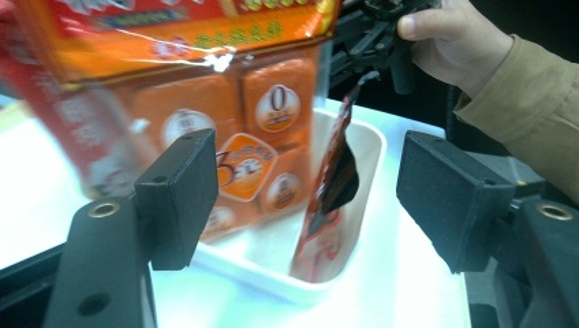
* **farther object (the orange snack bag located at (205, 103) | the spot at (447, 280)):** The spot at (447, 280).
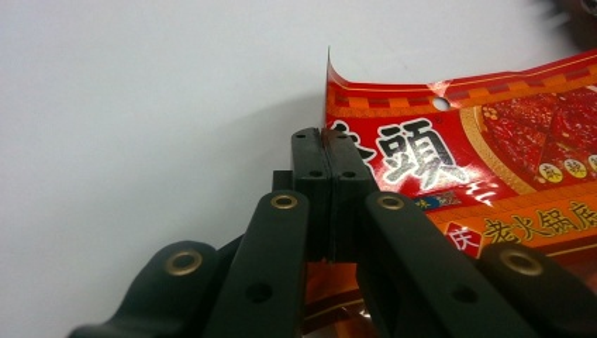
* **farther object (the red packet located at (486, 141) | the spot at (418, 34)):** The spot at (418, 34).
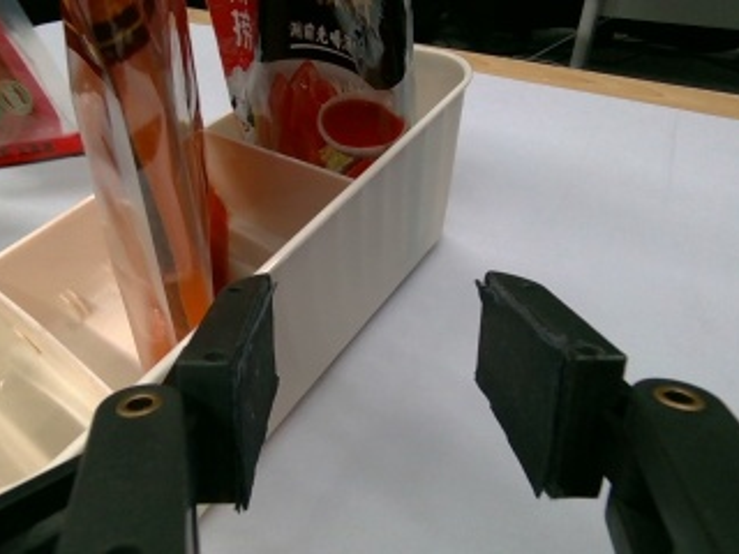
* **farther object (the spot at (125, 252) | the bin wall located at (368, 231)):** The bin wall located at (368, 231).
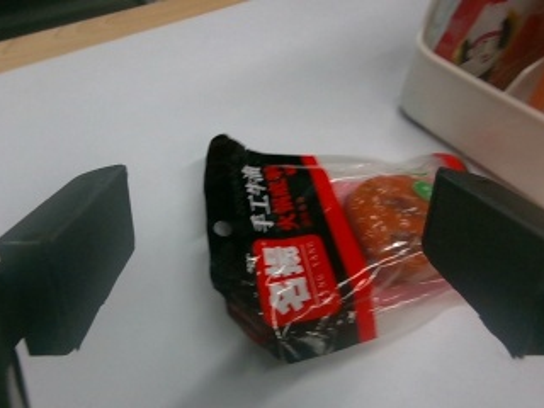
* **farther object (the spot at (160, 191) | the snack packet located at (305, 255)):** The spot at (160, 191).
